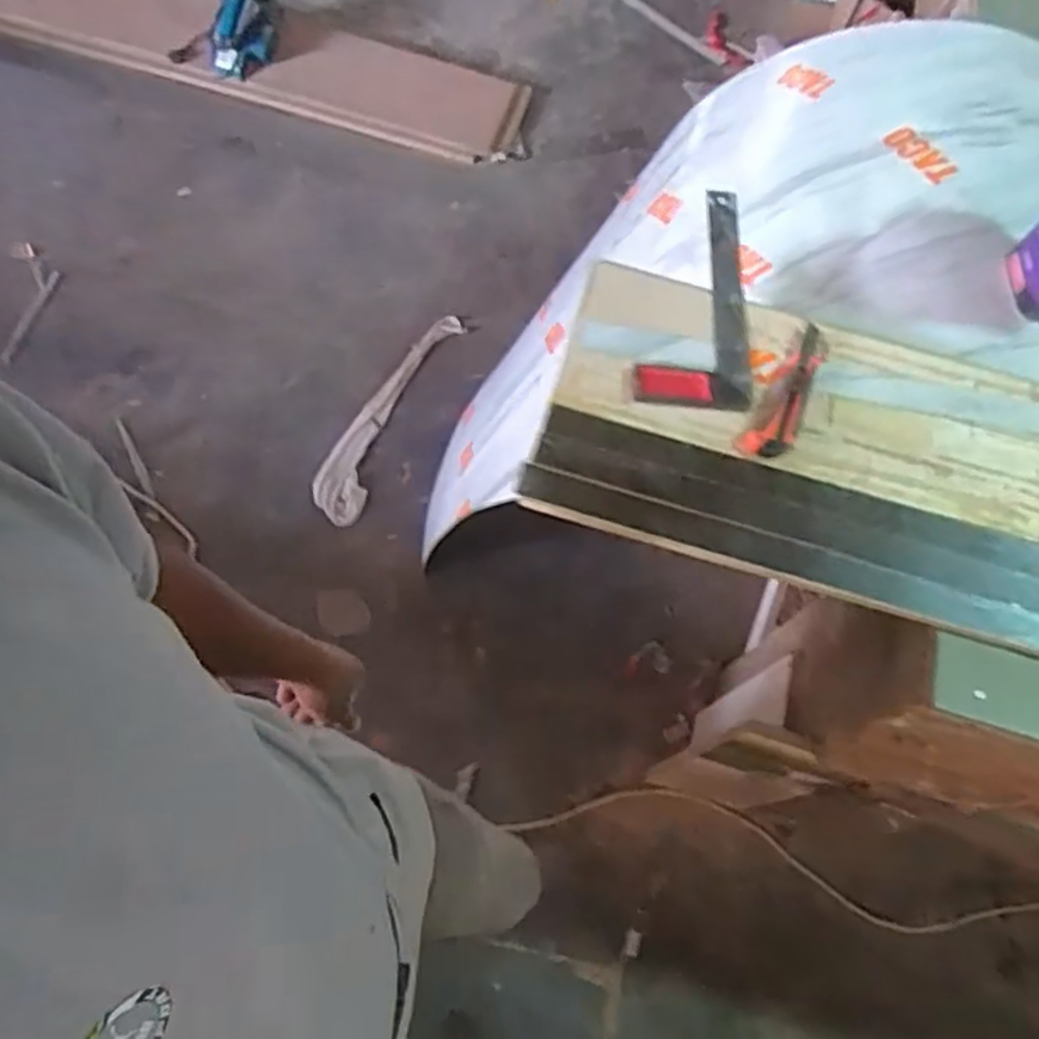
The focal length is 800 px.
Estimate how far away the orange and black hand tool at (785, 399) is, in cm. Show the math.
Opposite edges: (816, 325), (747, 457)
Physical size across the view ~ 15.3 cm
Size in the image = sqrt((816 - 747)**2 + (457 - 325)**2) = 149 px
Distance from the camera = focal length * physical size / size in the image = 800 * 15.3 / 149 = 82.1 cm
